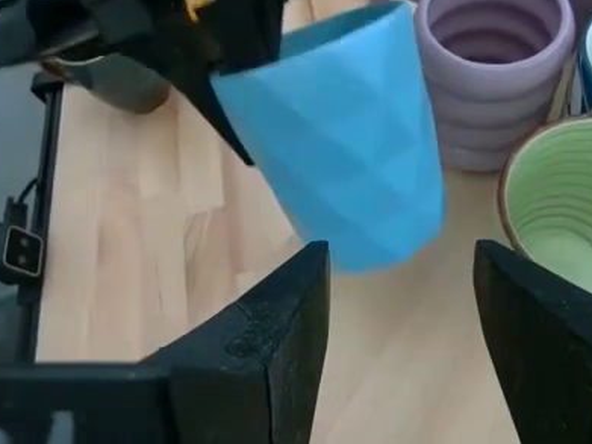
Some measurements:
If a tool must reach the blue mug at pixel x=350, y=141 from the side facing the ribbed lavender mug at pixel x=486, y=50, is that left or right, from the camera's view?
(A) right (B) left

A

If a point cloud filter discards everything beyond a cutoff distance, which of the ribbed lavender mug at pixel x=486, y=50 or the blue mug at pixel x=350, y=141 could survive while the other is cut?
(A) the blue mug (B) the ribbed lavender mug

A

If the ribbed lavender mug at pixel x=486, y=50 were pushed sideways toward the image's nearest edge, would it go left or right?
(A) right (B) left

A

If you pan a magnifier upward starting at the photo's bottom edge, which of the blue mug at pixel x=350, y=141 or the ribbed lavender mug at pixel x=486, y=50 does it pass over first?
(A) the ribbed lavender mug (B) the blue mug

B

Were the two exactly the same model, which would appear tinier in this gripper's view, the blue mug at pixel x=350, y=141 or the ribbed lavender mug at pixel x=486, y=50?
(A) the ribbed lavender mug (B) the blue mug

A

